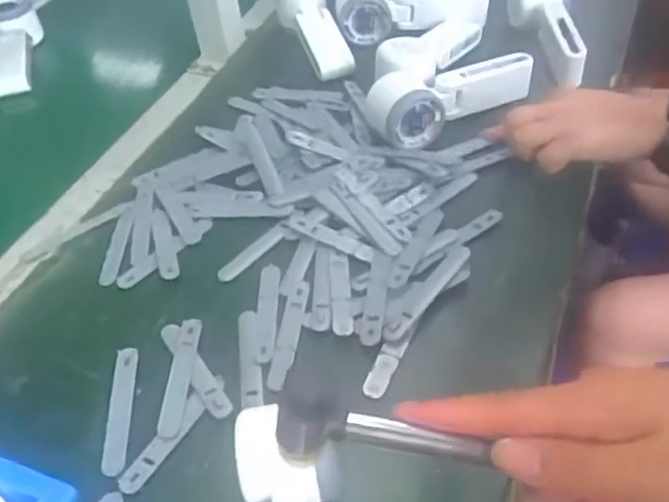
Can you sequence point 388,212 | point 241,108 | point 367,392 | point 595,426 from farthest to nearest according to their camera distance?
point 241,108 → point 388,212 → point 367,392 → point 595,426

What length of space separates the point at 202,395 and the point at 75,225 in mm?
225

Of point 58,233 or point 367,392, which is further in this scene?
point 58,233

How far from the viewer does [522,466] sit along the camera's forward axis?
0.298 meters

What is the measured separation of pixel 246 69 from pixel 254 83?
30mm

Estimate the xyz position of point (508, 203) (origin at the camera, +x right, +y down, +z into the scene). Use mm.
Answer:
(142, -39, 576)

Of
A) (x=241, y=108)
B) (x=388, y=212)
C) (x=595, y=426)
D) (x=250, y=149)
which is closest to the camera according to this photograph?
(x=595, y=426)

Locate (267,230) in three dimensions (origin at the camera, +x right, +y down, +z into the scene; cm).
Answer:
(-5.5, -1.7, 58.3)

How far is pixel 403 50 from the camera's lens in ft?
2.197

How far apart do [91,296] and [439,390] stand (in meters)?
0.278

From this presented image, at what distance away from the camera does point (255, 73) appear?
0.766m

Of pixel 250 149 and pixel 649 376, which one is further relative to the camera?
pixel 250 149

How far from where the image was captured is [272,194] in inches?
24.02

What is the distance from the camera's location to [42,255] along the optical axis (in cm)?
59.1

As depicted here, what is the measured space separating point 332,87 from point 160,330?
1.091 feet

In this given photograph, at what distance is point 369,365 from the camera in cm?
47.8

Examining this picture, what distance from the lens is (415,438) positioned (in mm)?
312

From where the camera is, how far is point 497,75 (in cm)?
65.9

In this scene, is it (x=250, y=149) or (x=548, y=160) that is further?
(x=250, y=149)

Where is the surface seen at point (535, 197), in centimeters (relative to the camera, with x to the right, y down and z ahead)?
(16.6, -4.4, 58.1)

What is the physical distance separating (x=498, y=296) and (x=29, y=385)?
0.341m

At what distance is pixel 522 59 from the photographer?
668 millimetres

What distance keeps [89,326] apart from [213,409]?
0.130 meters
